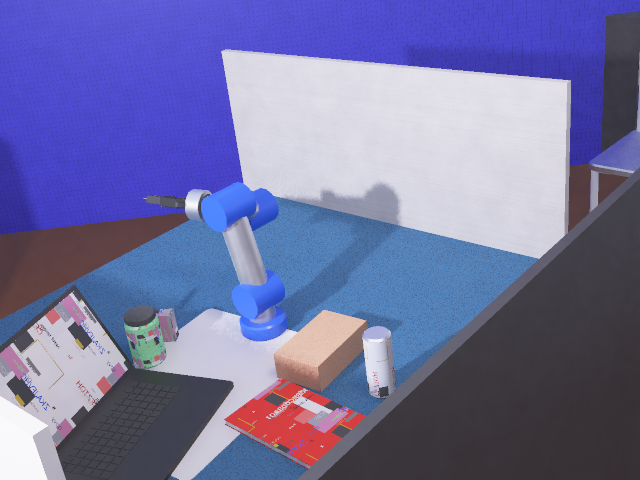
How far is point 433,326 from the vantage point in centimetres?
175.3

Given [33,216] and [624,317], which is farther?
[33,216]

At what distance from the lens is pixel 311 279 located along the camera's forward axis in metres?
2.001

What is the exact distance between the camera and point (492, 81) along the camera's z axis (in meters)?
1.847

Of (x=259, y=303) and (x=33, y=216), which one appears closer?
(x=259, y=303)

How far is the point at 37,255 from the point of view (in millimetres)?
3944

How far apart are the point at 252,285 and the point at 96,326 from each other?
33.0 centimetres

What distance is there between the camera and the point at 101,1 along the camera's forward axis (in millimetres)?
3734

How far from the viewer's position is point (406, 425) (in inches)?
41.58

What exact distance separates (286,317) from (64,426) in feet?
1.716

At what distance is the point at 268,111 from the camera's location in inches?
92.95

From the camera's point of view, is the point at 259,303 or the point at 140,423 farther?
the point at 259,303

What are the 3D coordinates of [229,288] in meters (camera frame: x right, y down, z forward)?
(-0.222, 0.119, 2.008)

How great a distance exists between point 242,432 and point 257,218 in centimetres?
48.4

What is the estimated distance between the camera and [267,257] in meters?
2.134

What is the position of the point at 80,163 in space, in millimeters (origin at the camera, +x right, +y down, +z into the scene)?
(-1189, -380, 4072)

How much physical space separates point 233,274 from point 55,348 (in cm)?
58.7
